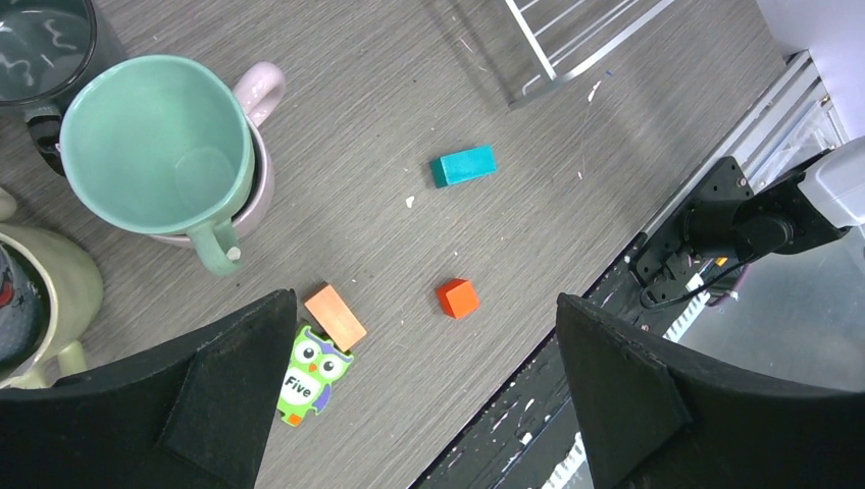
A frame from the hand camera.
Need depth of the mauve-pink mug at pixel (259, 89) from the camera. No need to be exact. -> About 266mm.
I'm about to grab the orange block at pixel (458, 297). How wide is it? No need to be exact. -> About 31mm.
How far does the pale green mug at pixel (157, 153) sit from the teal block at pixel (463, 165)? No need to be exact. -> About 222mm.
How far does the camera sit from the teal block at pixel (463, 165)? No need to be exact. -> About 373mm.
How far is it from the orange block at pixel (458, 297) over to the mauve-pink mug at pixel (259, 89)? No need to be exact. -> About 218mm.
